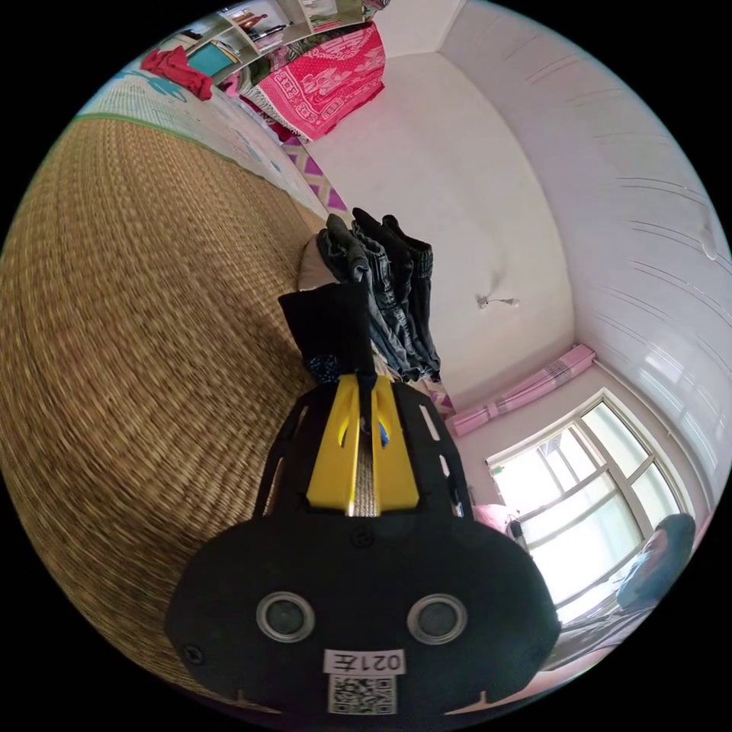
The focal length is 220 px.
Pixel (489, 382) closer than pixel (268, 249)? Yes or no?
no
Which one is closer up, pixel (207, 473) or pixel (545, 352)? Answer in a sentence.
Between pixel (545, 352) and pixel (207, 473), the nearer to the camera turns out to be pixel (207, 473).
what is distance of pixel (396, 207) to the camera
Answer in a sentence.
The distance between the camera and pixel (396, 207) comes out to 2.00 metres.
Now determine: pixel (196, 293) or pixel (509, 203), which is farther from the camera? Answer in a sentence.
Of pixel (196, 293) and pixel (509, 203), the one with the larger depth is pixel (509, 203).
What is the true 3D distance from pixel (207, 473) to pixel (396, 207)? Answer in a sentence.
Measured point to point, pixel (207, 473) and pixel (396, 207) are 2.75 metres apart.
